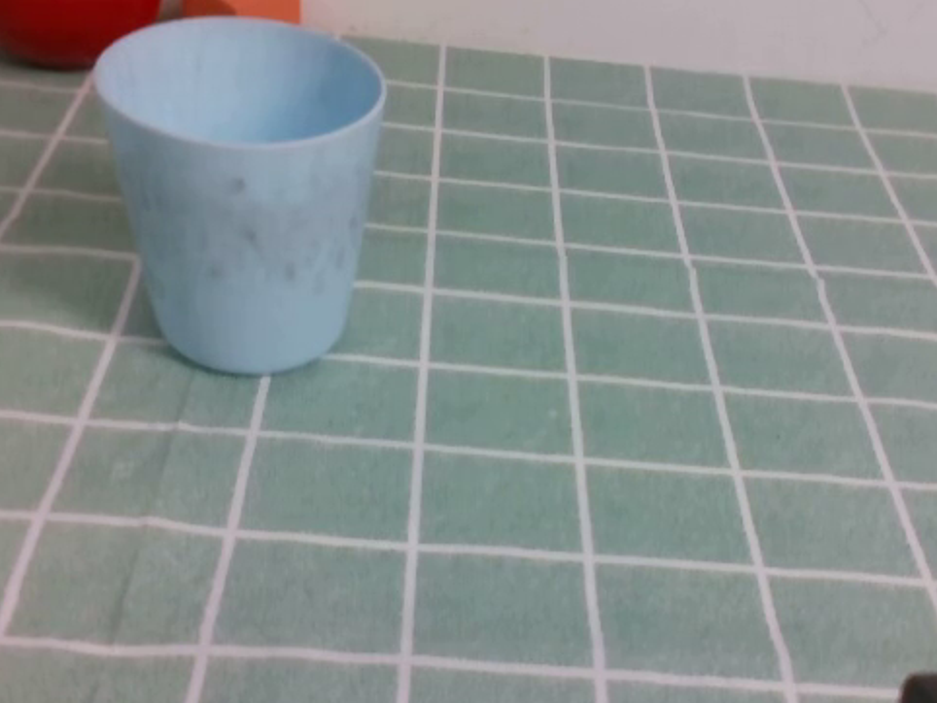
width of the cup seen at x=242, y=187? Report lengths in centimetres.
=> 7.1 cm
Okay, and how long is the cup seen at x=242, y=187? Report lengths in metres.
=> 0.106 m
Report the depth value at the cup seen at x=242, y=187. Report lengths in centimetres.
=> 31.5 cm
